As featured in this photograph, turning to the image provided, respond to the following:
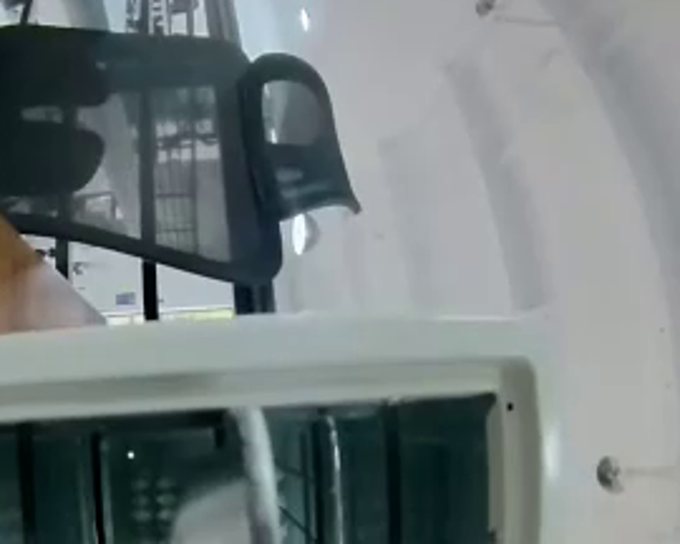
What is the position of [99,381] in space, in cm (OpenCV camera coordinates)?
(-6.8, 2.9, 9.1)

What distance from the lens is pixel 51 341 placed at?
0.088 m

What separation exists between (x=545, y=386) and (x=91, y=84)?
0.688 metres

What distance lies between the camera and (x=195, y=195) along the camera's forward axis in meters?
0.543

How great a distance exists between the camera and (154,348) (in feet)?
0.337

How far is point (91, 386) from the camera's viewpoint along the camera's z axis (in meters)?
0.089

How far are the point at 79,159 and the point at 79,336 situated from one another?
1.685 ft

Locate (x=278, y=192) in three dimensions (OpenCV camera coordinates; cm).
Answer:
(-8.8, -12.1, 59.3)

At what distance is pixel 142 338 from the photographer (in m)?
0.103

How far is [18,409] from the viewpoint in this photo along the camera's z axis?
3.13 inches

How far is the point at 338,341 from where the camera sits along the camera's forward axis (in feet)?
0.407

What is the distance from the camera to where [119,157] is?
509mm

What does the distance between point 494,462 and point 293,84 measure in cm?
70.1

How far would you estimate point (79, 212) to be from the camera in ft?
1.480

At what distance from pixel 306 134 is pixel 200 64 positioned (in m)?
0.218

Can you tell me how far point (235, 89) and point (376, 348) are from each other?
2.133ft

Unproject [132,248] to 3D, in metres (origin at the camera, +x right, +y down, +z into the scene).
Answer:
(-0.271, -0.046, 0.472)
